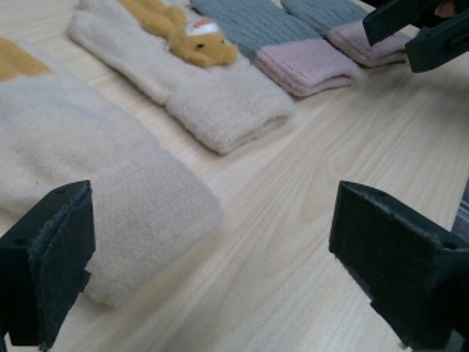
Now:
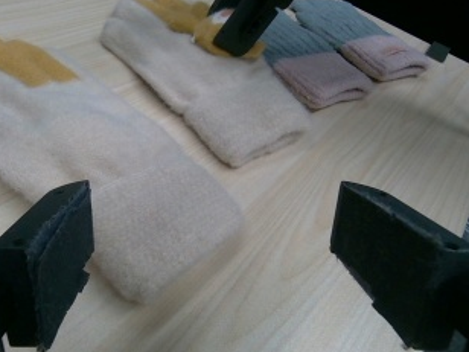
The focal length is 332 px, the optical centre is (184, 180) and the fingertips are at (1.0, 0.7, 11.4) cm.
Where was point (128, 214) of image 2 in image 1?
[98, 211]
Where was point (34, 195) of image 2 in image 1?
out of view
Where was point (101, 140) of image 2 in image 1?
[70, 135]
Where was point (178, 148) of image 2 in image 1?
[155, 141]
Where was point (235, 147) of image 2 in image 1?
[223, 132]
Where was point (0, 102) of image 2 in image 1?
out of view
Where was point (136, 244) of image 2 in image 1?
[105, 243]
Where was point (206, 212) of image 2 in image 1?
[182, 207]
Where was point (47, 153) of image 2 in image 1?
[12, 149]
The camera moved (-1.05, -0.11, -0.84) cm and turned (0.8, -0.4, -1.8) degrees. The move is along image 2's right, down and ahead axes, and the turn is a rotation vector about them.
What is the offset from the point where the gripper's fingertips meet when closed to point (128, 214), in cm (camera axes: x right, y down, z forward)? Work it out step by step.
Same point in image 1: (98, 211)
Lens distortion: small
Without the rotation = (98, 211) rotated by (-0.8, 0.4, 1.8) degrees = (99, 213)
Shift in x = 99 − 128 = -29 px
Pixels from centre = 99 − 184 = -85 px
Depth = (focal length × move right − pixels from centre × move ahead) ÷ shift = (332 × (-1.05) − (-85) × (-0.84)) ÷ (-29) = (-348.6 − 71.4) ÷ (-29) = -420 ÷ (-29) = 14.5 cm
Right of the camera = (x − centre x) × depth ÷ focal length = (128 − 184) × 14.5 ÷ 332 = -2.4 cm
Down from the camera = (y − centre y) × depth ÷ focal length = (214 − 180) × 14.5 ÷ 332 = 1.5 cm
Offset = (right, down, depth) − fingertips = (-2.4, 1.5, 14.5) − (1.0, 0.7, 11.4) = (-3.4, 0.8, 3.1) cm
Would closing now pinch that exact spot? no
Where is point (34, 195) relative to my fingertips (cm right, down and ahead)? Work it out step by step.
Same point in image 1: out of view, so can't triangulate
Estimated depth ≈ 15.1 cm
Right of the camera = (x − centre x) × depth ÷ focal length = (34 − 184) × 15.1 ÷ 332 = -6.8 cm
Down from the camera = (y − centre y) × depth ÷ focal length = (195 − 180) × 15.1 ÷ 332 = 0.7 cm
Offset = (right, down, depth) − fingertips = (-6.8, 0.7, 15.1) − (1.0, 0.7, 11.4) = (-7.8, 0.0, 3.7) cm
Would closing now pinch that exact spot? no
